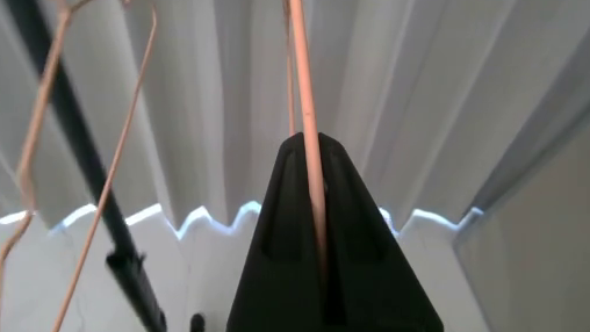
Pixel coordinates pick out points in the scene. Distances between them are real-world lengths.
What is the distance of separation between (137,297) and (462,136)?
37.49 inches

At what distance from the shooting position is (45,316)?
1.06 m

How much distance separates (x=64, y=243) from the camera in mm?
1202

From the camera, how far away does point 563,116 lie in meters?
1.07

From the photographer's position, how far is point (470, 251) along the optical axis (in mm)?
1297

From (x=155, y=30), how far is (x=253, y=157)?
1.513 feet

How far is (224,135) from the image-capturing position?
99.4cm

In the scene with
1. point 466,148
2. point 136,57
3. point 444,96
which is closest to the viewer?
point 136,57

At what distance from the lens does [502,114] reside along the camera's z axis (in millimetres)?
1045

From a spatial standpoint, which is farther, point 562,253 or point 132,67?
point 562,253

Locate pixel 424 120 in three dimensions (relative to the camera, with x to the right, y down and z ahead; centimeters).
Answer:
(35.0, -12.5, 103.7)

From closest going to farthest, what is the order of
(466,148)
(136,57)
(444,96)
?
(136,57), (444,96), (466,148)

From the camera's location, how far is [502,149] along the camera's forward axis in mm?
1139

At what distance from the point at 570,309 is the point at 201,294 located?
977 mm

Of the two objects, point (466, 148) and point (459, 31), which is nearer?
point (459, 31)

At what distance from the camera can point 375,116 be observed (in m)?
1.01

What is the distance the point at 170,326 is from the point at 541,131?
1.21 meters

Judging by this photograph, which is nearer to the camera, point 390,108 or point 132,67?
point 132,67

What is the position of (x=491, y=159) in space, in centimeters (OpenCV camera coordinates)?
(59.9, -2.0, 117.2)

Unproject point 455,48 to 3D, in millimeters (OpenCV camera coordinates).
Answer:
(372, -274, 881)

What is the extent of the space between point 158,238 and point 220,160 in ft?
1.33

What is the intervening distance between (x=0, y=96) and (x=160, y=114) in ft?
1.29

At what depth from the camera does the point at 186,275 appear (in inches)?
46.56
